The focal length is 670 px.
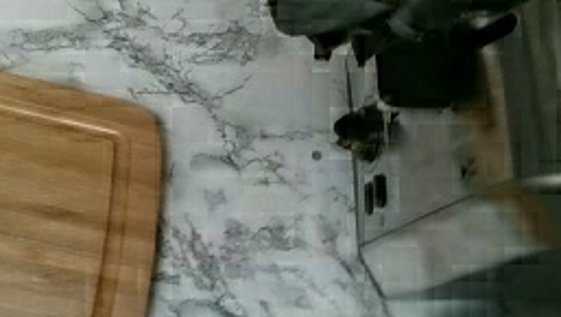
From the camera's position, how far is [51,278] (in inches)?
12.91

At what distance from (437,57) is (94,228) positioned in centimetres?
19.0

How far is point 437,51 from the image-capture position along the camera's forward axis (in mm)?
252

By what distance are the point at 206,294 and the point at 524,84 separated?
0.200m

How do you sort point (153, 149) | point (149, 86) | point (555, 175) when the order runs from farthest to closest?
1. point (149, 86)
2. point (153, 149)
3. point (555, 175)

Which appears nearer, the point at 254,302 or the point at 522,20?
the point at 522,20

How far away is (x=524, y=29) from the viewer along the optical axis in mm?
238

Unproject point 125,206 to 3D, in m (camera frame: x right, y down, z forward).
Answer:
(-0.081, 0.025, 0.345)

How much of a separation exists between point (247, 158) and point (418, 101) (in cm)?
14.8

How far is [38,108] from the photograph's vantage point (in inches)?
13.78

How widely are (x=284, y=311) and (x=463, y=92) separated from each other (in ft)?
0.549

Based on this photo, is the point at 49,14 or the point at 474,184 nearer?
the point at 474,184

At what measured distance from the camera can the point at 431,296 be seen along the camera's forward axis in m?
0.385

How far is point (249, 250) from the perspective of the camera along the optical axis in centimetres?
37.1

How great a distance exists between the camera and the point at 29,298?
32.3 cm

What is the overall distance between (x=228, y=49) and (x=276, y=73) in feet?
0.105

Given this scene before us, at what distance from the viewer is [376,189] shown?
0.327 m

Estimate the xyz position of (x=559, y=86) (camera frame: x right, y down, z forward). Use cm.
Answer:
(9.1, -2.3, 23.0)

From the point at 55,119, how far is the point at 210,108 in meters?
0.088

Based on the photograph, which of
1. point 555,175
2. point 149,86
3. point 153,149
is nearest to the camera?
point 555,175

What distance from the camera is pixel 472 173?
0.245 meters

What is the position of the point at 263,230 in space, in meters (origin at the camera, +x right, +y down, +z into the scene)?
(-0.010, 0.040, 0.375)
